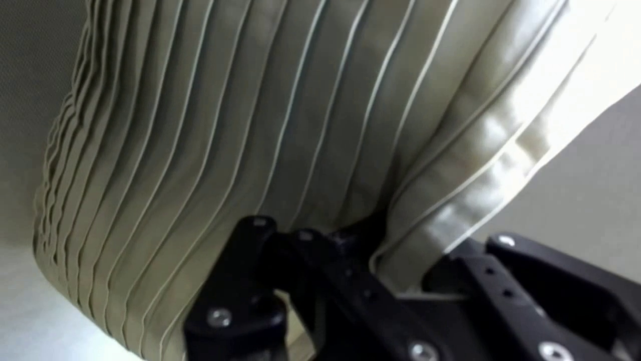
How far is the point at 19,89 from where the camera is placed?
0.279 m

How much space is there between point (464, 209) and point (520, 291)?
0.108 ft

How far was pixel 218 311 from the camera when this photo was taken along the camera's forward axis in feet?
0.286

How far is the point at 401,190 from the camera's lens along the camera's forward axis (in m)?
0.130

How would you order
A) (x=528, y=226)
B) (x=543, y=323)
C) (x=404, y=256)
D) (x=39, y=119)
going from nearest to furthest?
1. (x=543, y=323)
2. (x=404, y=256)
3. (x=39, y=119)
4. (x=528, y=226)

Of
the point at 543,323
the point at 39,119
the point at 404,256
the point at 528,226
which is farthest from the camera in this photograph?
the point at 528,226

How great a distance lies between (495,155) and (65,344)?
0.506 metres

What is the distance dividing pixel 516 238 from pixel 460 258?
2.9 cm

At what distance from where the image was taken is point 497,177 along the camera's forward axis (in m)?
0.115

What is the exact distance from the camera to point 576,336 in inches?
2.91

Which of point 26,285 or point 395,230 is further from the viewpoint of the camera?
point 26,285

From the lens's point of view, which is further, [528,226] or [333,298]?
[528,226]

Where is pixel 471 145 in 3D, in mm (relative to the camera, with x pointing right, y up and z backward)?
(47, 11, -116)

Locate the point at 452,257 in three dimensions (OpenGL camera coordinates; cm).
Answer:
(3.9, -2.3, -11.1)

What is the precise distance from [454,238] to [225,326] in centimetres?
7.7

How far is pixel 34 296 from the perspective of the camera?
37.3 centimetres

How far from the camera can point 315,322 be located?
107 mm

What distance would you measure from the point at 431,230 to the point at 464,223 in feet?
0.036

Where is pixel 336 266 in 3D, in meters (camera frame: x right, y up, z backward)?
(0.004, -0.023, -0.101)

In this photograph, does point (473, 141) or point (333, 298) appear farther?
point (473, 141)

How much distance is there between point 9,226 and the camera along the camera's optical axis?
32.7 cm

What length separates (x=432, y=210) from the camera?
0.393ft

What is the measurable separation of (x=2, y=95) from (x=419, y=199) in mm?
321
